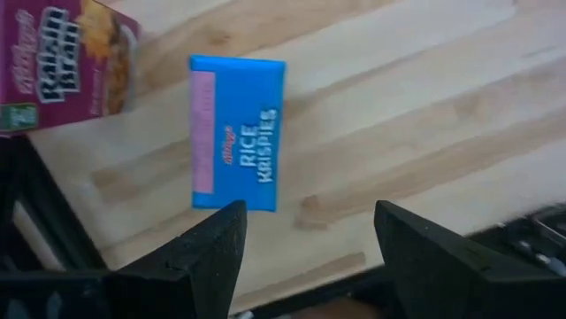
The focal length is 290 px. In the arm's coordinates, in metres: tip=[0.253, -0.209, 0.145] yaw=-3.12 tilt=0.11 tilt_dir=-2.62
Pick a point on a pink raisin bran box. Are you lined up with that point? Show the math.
Pink raisin bran box: at (69, 39)
Spot straight below the gripper: (281, 135)
Error right in the picture: about -0.119 m
Error up in the picture: about 0.071 m
Picture right, in the arm's axes = (cos(yaw), sin(yaw)) = (cos(-3.12), sin(-3.12)) = (-1.000, -0.022)
Picture up, in the arm's axes = (-sin(yaw), cos(yaw)) = (0.022, -1.000)
Move = error right * picture right + error up * picture up = -0.119 * (-1.000, -0.022) + 0.071 * (0.022, -1.000) = (0.121, -0.068) m
New position = tip + move = (0.253, -0.209) + (0.121, -0.068) = (0.374, -0.277) m
Distance to move = sqrt(0.121^2 + (-0.068)^2) = 0.139 m
Lined up (within 0.02 m)? 0.139 >= 0.02, so no
